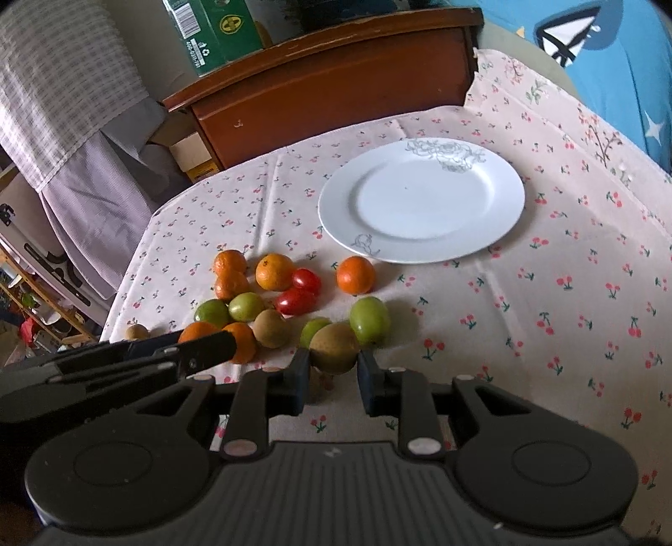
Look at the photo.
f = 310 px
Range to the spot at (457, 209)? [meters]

0.261 meters.

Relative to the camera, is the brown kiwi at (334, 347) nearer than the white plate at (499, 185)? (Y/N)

Y.

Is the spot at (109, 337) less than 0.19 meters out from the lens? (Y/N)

N.

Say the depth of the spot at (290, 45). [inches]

12.7 inches.

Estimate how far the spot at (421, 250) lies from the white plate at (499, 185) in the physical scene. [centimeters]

11.6 centimeters.

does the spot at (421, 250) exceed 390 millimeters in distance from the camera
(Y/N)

N.

